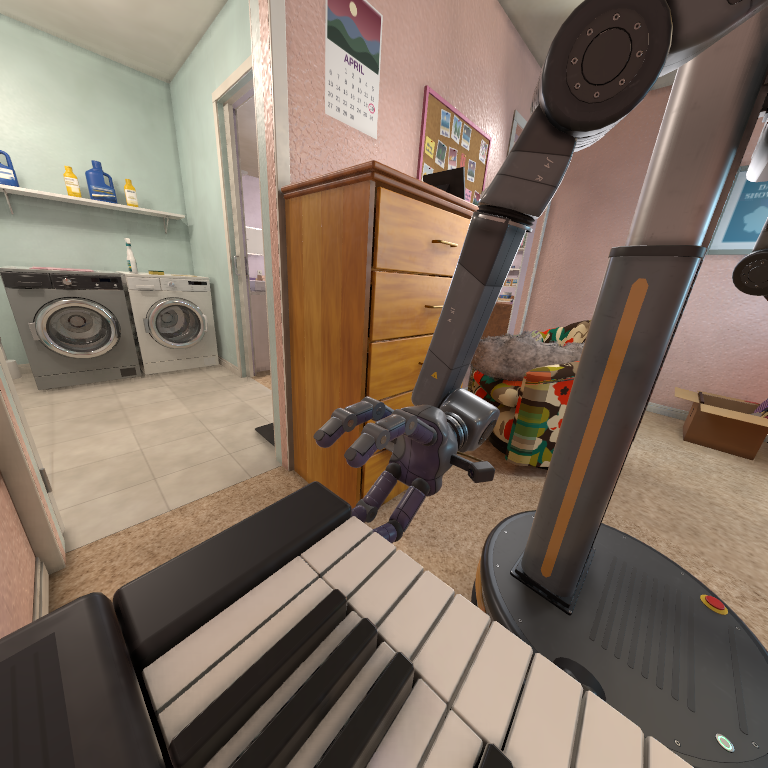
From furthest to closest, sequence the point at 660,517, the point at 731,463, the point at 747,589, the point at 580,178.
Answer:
the point at 580,178, the point at 731,463, the point at 660,517, the point at 747,589

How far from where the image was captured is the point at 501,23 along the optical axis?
5.713 feet

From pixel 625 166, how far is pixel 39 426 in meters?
4.544

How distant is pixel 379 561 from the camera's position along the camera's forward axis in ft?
0.671

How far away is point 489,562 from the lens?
2.630 feet

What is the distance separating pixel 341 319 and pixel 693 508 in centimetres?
189.3

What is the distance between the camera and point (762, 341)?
2.164m

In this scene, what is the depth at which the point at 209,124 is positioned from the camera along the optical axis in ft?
7.443

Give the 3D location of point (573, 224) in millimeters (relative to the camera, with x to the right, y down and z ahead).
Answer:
(1757, -1479, 2803)

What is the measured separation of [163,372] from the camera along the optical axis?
9.110 ft

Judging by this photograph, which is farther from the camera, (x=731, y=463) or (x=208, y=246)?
(x=208, y=246)

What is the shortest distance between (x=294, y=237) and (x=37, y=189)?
275.6 cm

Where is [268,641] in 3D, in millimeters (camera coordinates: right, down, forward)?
(-60, 133, 156)

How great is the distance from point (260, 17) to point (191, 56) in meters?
2.054

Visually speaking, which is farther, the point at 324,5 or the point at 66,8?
the point at 66,8

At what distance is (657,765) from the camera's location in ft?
0.406

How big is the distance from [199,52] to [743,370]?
4.598 meters

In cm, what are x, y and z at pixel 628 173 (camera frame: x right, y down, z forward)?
(200.7, -172.8, 248.1)

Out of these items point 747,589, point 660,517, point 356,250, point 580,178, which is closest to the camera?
point 356,250

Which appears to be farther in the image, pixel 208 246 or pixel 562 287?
pixel 562 287

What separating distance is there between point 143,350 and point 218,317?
0.671 meters

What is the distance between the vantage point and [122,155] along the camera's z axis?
258.0 centimetres

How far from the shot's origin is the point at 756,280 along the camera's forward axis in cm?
70.2
